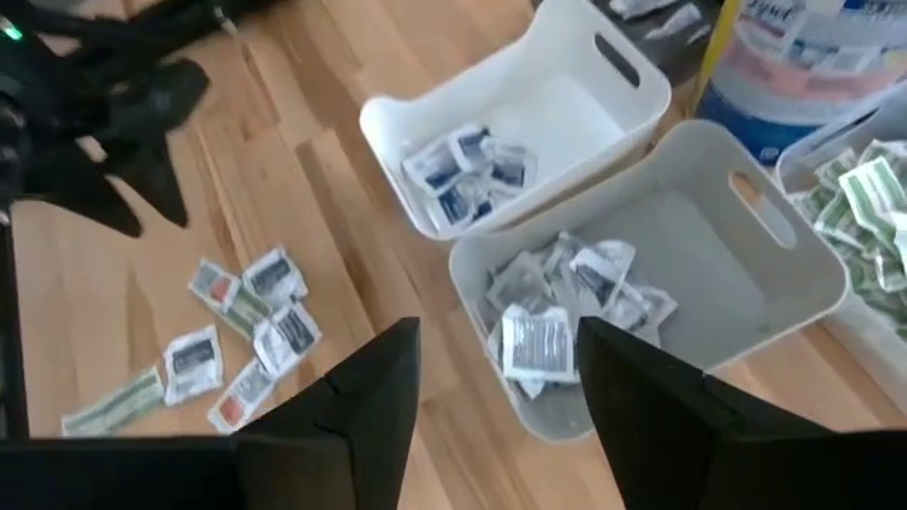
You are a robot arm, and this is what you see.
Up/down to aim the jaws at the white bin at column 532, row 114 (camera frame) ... Up.
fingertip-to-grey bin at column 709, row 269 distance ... 0.278 m.
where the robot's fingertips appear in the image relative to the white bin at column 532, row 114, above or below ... Below.
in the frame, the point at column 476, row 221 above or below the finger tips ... Above.
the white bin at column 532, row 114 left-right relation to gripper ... Right.
